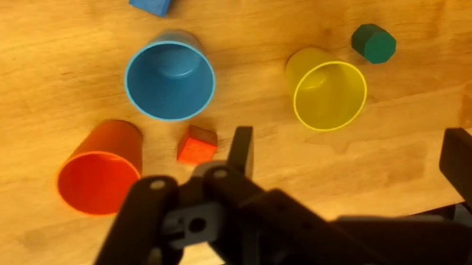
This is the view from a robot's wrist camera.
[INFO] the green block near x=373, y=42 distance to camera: 393 millimetres
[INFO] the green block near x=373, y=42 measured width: 37 millimetres
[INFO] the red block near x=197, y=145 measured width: 44 millimetres
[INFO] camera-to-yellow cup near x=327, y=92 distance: 422 millimetres
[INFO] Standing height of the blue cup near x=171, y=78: 85 millimetres
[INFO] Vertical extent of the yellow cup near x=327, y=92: 85 millimetres
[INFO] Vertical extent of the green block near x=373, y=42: 40 millimetres
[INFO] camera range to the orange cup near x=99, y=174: 397 millimetres
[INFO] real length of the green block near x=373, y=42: 52 millimetres
